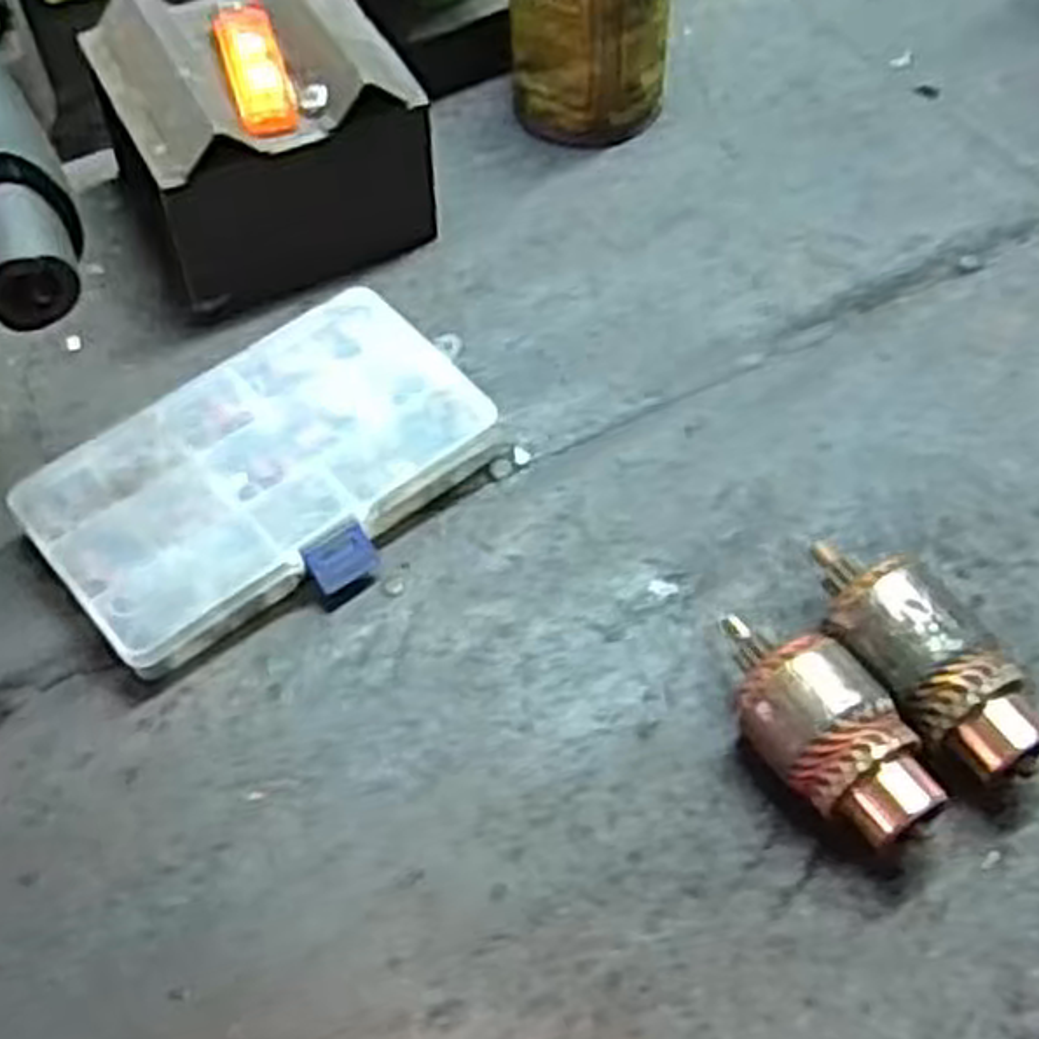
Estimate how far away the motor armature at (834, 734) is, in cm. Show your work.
Edge pixels: (721, 620), (925, 822)
Real size ≈ 9.7 cm
Size in the image = √((925 − 721)² + (822 − 620)²) = 287 px
Focal length ≈ 1280 px
Distance from the camera = focal length × real size / size in the image = 1280 × 9.7 / 287 = 43.3 cm
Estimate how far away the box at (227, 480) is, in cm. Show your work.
Edge pixels: (72, 598), (450, 356)
Real size ≈ 18.0 cm
Size in the image = √((450 − 72)² + (598 − 356)²) = 449 px
Distance from the camera = focal length × real size / size in the image = 1280 × 18.0 / 449 = 51.3 cm
